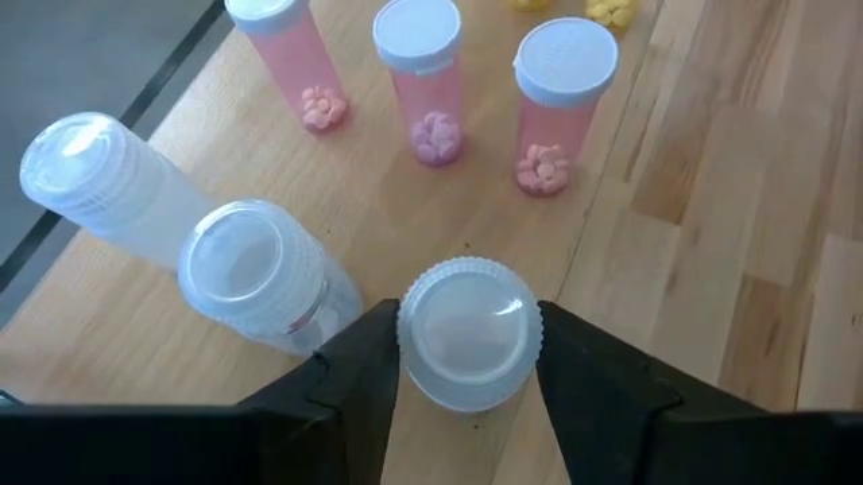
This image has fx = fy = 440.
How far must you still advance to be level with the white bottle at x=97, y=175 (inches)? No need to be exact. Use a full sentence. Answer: Looking down the gripper's axis, the fingertips are behind the white bottle at x=97, y=175 by 1 inch.
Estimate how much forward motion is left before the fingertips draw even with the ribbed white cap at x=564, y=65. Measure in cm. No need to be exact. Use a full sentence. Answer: The gripper's remaining advance to be level with the ribbed white cap at x=564, y=65 is 3 centimetres.
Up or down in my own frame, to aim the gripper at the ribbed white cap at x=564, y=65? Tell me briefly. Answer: It's up.
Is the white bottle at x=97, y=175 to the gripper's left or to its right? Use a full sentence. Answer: Aligning the TCP with the white bottle at x=97, y=175 requires a shift to the left.
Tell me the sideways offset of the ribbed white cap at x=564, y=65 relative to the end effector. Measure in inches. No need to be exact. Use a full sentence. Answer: Compared with the fingertips, the ribbed white cap at x=564, y=65 sits off to the side by 1 inch to the right.
